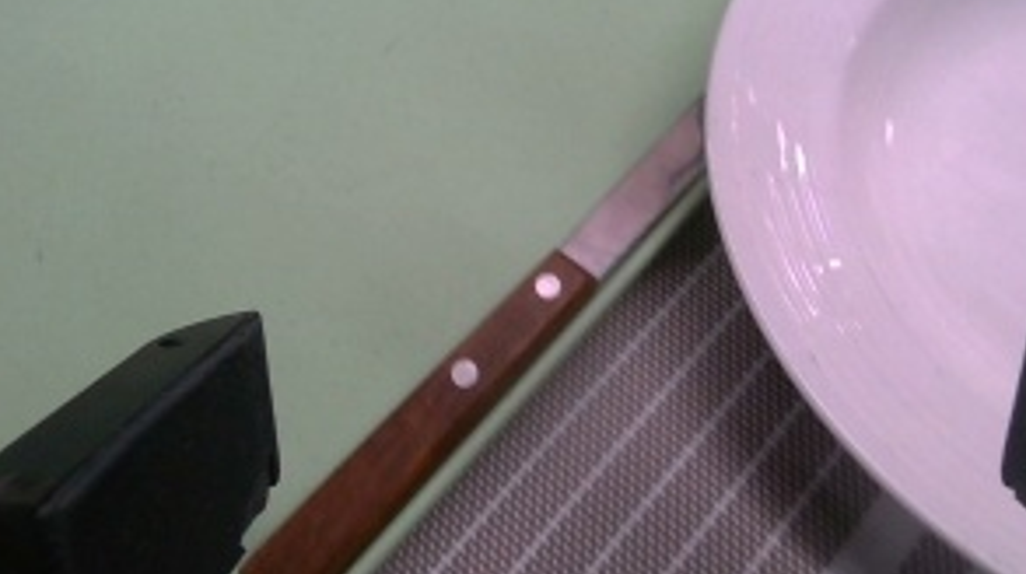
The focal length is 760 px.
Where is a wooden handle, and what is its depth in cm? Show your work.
Pixel: (348, 512)
Endpoints: (393, 410), (443, 458)
Size in the image = √((443 - 393)² + (458 - 410)²) = 69 px
True size ≈ 1.5 cm
Distance = focal length × true size / size in the image = 760 × 1.5 / 69 = 16.5 cm
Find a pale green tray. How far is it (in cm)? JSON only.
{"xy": [215, 96], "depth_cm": 21.8}
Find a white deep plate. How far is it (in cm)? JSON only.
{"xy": [1006, 103], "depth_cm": 19.6}
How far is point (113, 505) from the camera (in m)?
0.063
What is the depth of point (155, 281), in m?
0.195
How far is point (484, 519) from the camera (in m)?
0.167
